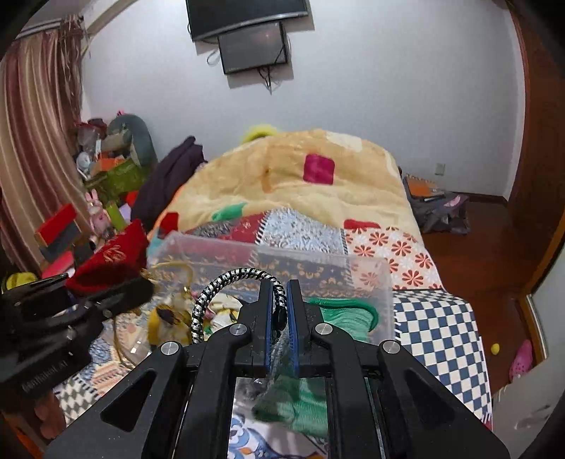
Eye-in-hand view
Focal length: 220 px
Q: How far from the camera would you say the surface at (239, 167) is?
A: I'd estimate 63.1 centimeters.
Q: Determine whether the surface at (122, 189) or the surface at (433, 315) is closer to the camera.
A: I'd say the surface at (433, 315).
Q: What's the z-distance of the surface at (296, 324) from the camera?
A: Maybe 8.4 centimeters.
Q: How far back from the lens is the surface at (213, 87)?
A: That's 116.3 centimeters.
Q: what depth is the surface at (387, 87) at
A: That's 97.7 centimeters.
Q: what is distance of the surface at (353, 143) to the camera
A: I'd estimate 60.6 centimeters.
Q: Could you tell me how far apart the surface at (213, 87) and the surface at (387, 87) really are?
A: About 111.1 centimeters apart.
